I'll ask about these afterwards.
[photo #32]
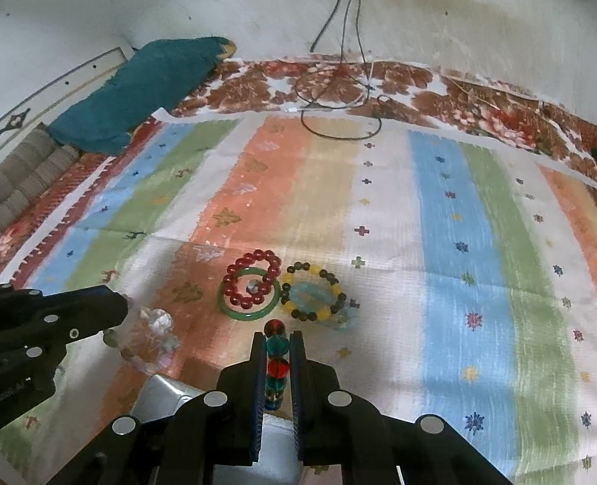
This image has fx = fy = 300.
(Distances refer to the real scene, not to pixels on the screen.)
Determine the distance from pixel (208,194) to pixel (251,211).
It's about 9.0 centimetres.

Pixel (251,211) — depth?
I'd estimate 42.4 centimetres.

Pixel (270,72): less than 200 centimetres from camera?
Yes.

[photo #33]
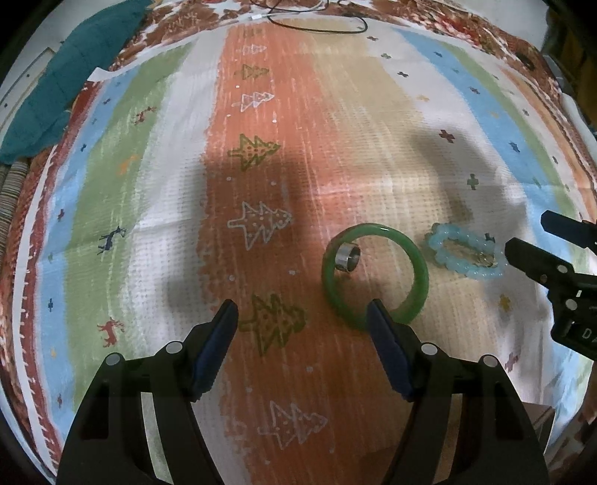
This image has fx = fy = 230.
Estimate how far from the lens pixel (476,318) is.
Around 13.2 centimetres.

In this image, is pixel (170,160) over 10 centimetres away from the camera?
Yes.

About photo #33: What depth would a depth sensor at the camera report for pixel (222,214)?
About 15.4 centimetres from the camera.

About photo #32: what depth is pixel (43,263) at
Its depth is about 38.0 centimetres.

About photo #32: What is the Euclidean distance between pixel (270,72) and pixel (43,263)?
I'd say 79.8 centimetres.

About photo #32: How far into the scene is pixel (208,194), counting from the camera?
It's 46.0 centimetres away.

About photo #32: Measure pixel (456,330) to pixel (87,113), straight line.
approx 97.3 centimetres

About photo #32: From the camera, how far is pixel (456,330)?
It's 27.7 centimetres away.

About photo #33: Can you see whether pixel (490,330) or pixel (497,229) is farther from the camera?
Pixel (497,229) is further.

